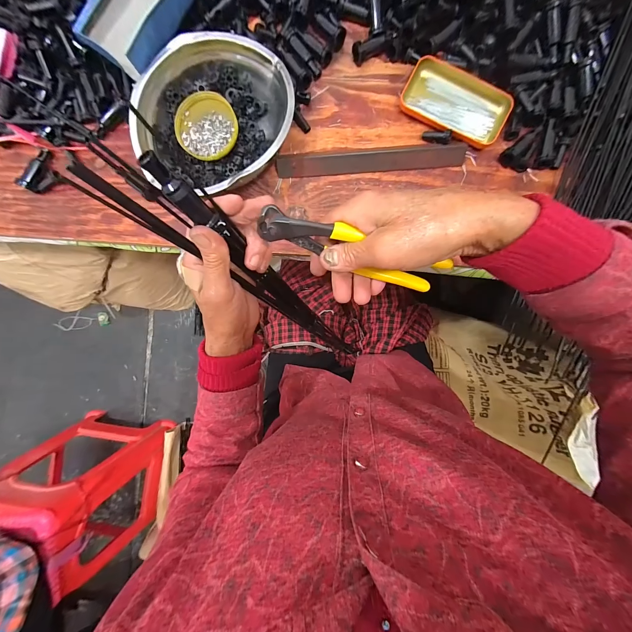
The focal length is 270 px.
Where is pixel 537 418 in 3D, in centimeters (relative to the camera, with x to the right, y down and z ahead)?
(57.1, 26.4, 70.0)

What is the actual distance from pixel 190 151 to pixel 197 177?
0.037 meters

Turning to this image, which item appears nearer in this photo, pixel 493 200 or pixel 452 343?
pixel 493 200

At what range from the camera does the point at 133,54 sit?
12.92 inches

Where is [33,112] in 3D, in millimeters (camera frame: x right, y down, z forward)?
(-416, -300, 400)

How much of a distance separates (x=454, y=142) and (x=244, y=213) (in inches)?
13.29

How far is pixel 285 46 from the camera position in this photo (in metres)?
0.390

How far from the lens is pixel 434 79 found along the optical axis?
391mm

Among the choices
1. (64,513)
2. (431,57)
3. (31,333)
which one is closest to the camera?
(431,57)

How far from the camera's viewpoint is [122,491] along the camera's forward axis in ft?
4.316

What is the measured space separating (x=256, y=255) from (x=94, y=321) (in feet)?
4.502

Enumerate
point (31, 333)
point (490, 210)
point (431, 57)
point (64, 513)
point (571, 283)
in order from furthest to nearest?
point (31, 333) > point (64, 513) > point (431, 57) > point (571, 283) > point (490, 210)

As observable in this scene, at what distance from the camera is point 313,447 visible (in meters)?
0.251

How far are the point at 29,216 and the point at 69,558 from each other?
0.941m

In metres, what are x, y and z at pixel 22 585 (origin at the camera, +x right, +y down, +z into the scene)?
(-0.641, 0.589, 0.594)

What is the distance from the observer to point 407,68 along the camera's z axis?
398 mm

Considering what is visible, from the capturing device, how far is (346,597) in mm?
137

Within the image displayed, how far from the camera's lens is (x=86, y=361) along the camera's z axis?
49.62 inches

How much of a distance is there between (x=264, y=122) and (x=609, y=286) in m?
0.440

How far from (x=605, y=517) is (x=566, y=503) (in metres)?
0.018

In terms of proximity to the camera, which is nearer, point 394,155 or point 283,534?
point 283,534

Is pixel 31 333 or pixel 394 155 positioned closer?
pixel 394 155

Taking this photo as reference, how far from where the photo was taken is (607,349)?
208 mm
